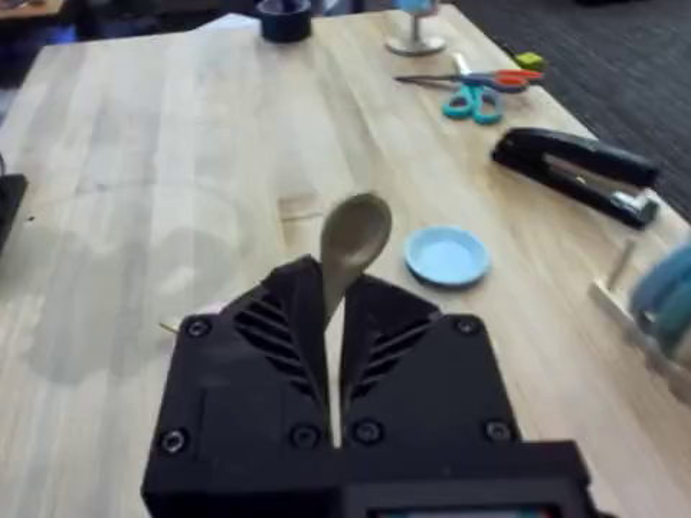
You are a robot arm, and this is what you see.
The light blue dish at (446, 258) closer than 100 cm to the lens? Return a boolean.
True
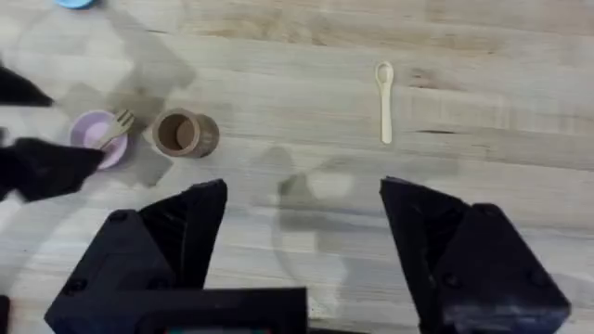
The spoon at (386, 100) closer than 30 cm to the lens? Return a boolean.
False
